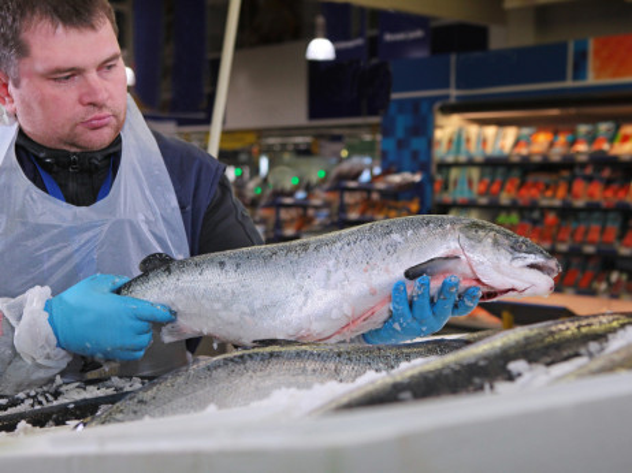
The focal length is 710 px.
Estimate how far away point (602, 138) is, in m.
6.62
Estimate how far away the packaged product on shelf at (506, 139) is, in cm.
731.6
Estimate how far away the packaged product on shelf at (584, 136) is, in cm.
678.9
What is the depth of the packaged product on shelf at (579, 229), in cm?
685.2
